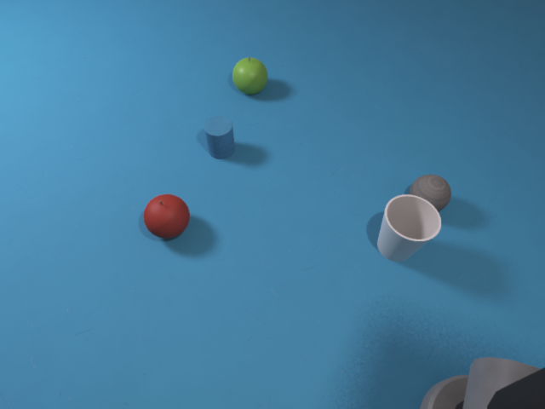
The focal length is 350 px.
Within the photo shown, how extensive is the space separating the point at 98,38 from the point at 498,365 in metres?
1.075

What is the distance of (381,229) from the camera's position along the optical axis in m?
0.547

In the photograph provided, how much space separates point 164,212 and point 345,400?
1.201 feet

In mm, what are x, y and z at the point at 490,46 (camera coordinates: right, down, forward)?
(575, -416, 933)

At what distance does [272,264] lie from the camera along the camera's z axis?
57.1 cm

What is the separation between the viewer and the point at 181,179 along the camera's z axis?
2.190 feet

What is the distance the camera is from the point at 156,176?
670 mm

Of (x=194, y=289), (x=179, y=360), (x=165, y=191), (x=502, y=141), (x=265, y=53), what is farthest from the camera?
(x=265, y=53)

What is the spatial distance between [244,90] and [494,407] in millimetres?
682

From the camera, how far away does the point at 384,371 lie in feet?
1.585

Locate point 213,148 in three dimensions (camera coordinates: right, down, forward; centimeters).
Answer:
(-11.3, -10.6, 67.5)

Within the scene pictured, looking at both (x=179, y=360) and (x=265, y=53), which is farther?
(x=265, y=53)

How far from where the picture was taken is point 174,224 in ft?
1.813

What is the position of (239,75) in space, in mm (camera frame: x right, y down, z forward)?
(-70, -276, 758)

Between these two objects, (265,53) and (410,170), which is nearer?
(410,170)

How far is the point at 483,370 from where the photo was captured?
0.379 meters

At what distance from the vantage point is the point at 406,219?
1.885 feet

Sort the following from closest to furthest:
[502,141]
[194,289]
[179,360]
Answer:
[179,360], [194,289], [502,141]

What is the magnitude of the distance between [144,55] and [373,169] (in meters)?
0.633

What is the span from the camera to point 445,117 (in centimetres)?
77.5

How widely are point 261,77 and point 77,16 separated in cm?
62.0

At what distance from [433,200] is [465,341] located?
21.6 cm
